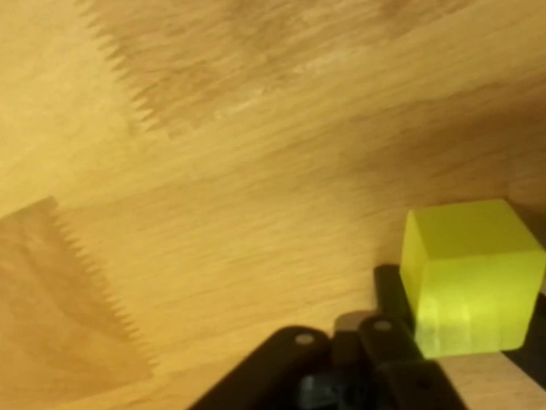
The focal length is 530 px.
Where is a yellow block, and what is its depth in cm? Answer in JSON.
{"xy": [475, 278], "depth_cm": 13.0}
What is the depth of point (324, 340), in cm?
11.9
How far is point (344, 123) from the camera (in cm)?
15.2
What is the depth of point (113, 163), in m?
0.17
